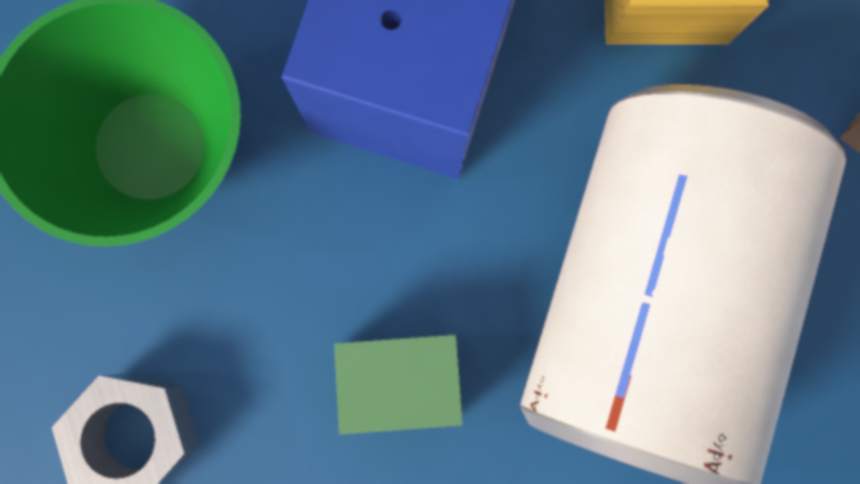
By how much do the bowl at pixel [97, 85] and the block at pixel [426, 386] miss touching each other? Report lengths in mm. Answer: 61 mm.
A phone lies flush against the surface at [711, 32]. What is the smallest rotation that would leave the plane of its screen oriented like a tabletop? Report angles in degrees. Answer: 90 degrees.
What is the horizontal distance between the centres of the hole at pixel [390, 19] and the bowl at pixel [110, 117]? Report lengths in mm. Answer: 92 mm.
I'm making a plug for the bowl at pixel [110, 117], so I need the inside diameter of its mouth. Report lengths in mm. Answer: 76 mm.
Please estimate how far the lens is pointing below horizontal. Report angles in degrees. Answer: 83 degrees.
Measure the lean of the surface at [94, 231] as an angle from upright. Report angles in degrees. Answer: 24 degrees.
